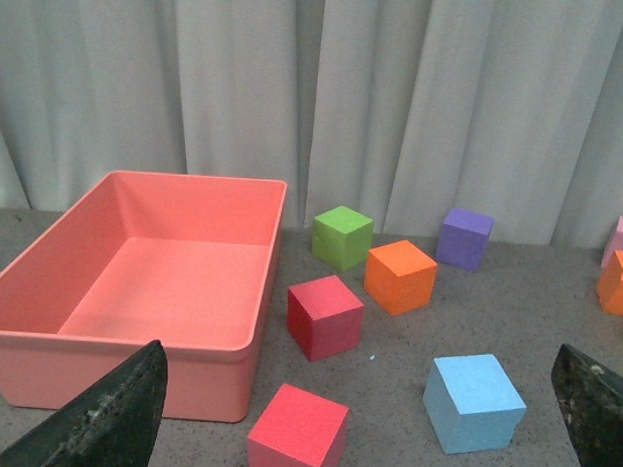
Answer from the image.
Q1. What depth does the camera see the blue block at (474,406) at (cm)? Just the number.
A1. 37.9

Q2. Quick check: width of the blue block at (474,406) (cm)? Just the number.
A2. 8.3

